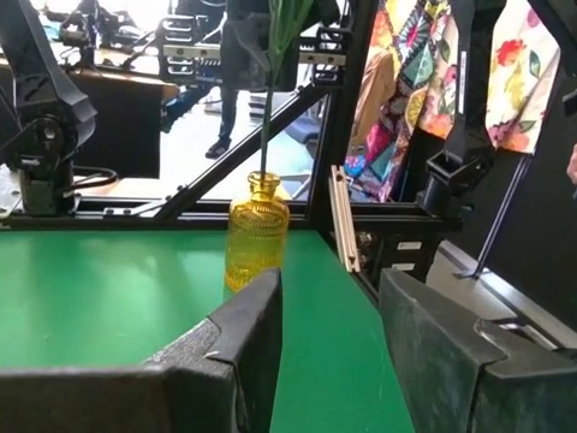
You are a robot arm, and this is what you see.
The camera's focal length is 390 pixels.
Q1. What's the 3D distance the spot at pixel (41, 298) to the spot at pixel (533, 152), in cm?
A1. approx. 219.4 centimeters

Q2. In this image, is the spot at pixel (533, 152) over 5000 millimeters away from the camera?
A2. nope

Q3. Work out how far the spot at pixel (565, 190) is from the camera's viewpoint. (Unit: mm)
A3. approx. 1809 millimeters

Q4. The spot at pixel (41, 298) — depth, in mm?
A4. approx. 368 millimeters

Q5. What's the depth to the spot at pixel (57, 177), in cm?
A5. approx. 47.1 centimeters

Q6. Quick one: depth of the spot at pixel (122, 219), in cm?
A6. approx. 50.0 centimeters

